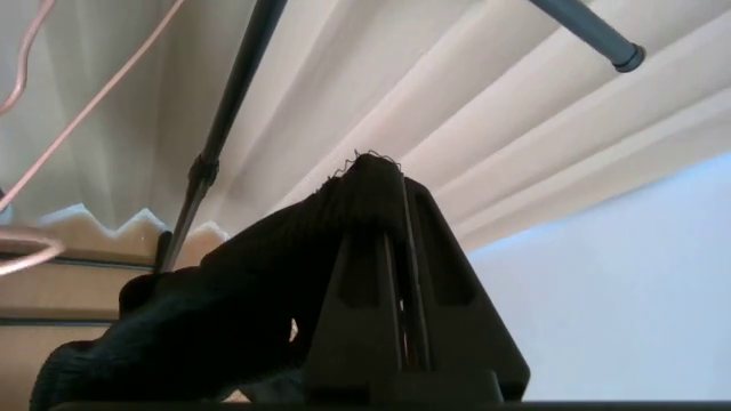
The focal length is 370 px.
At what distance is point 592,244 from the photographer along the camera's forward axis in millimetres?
1012

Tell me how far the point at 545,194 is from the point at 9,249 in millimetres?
1434

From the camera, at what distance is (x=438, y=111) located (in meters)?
0.66

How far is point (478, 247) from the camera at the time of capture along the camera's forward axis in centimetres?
128.3

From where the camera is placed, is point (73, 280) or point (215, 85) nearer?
point (215, 85)

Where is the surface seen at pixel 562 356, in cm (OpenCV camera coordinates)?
(56.4, 43.0, 103.7)

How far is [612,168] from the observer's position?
86.2 centimetres

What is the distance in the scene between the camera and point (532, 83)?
0.60 meters

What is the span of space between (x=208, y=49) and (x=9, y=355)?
3.056ft

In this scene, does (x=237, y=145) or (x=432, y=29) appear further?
(x=237, y=145)

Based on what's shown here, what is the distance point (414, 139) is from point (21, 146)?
79.4 cm

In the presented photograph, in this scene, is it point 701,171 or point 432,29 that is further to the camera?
point 701,171

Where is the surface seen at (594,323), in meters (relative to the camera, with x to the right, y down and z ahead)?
(0.622, 0.318, 0.983)

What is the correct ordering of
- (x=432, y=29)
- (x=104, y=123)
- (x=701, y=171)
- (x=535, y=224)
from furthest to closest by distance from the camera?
(x=535, y=224) → (x=701, y=171) → (x=104, y=123) → (x=432, y=29)

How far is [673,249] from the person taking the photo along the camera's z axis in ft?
2.81

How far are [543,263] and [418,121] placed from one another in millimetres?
704

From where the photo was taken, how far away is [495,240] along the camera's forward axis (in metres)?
1.24

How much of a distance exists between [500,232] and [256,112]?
84.9 centimetres

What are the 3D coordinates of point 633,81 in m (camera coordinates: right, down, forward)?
(0.446, -0.208, 0.602)

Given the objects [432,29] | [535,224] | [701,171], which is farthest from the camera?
[535,224]

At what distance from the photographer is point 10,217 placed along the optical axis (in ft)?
3.05

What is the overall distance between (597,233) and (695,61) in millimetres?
551

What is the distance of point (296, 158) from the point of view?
809mm
